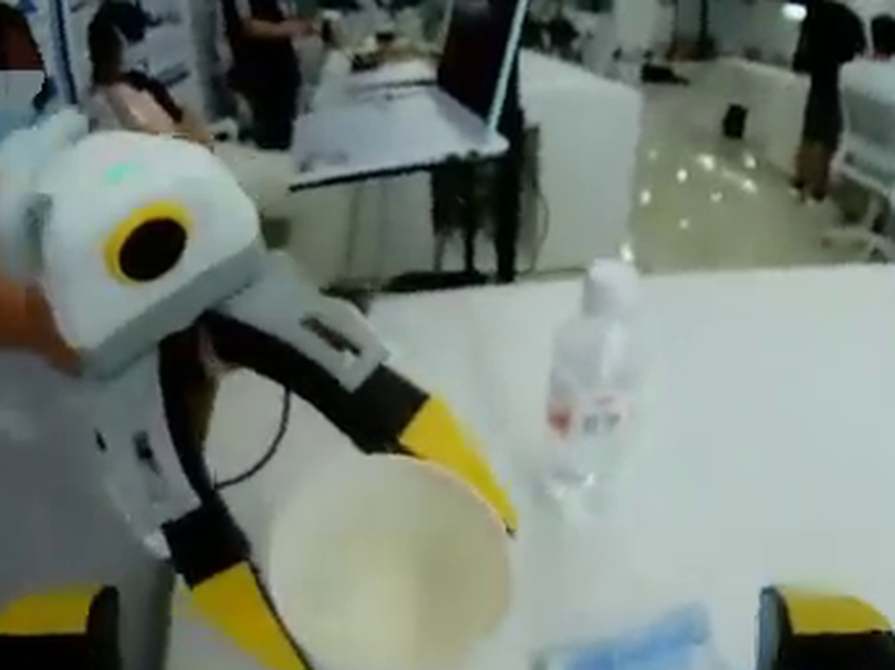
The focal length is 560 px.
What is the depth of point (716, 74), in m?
4.169
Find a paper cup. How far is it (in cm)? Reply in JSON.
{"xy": [390, 548], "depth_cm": 15.3}
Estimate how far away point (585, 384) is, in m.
0.323
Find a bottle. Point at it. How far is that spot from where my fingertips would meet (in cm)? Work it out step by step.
Where the fingertips would meet: pixel (480, 580), depth ≈ 12.8 cm
Bottle: pixel (593, 363), depth ≈ 31.9 cm
Forward = object depth − fingertip depth = 31.9 − 12.8 = 19.1 cm
Right of the fingertips ≈ 8.3 cm
Down from the fingertips ≈ -5.0 cm
Total distance = √(forward² + right² + down²) = √(19.1² + 8.3² + (-5.0)²) = 21.4 cm
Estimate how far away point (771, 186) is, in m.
3.377
